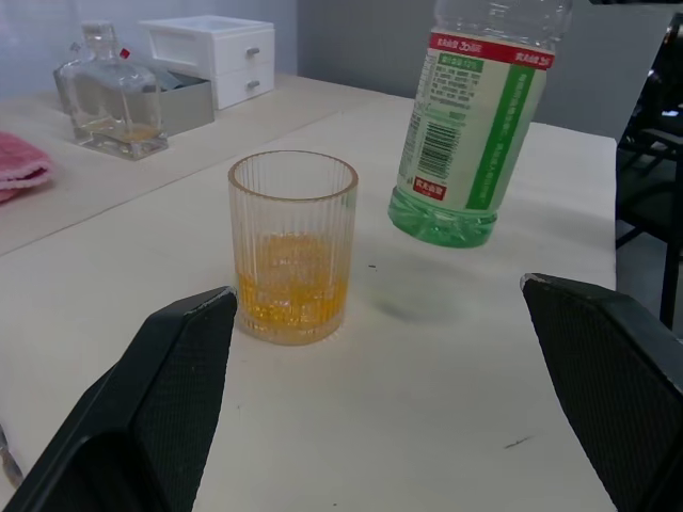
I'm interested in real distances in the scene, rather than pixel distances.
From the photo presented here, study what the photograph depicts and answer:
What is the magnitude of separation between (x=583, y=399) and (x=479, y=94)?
0.577 ft

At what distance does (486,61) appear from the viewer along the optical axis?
20.6 cm

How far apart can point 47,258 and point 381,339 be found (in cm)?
24.2

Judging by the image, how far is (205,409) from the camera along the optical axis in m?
0.08

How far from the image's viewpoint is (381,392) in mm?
220

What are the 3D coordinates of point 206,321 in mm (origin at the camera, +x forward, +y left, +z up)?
(80, 25, -13)

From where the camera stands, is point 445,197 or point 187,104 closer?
point 445,197

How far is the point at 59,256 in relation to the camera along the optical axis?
0.989 ft

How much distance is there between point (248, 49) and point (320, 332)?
550mm

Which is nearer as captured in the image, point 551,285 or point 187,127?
point 551,285

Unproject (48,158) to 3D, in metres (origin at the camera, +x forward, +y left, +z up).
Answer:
(0.385, 0.267, 0.088)

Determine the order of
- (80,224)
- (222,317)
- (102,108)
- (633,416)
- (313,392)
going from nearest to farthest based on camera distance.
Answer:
(633,416) → (222,317) → (313,392) → (80,224) → (102,108)

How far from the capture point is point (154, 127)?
46.4 cm

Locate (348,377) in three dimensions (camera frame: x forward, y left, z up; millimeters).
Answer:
(228, -6, -66)

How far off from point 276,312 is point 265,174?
0.08m

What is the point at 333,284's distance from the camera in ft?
0.79

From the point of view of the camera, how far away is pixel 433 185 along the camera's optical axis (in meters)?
0.24

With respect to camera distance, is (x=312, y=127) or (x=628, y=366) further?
(x=312, y=127)

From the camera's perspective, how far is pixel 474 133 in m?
0.22

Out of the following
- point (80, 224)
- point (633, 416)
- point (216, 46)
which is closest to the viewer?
point (633, 416)

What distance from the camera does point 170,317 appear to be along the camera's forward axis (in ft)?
0.24

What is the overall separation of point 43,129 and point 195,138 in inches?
7.36

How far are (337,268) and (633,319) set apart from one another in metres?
0.17
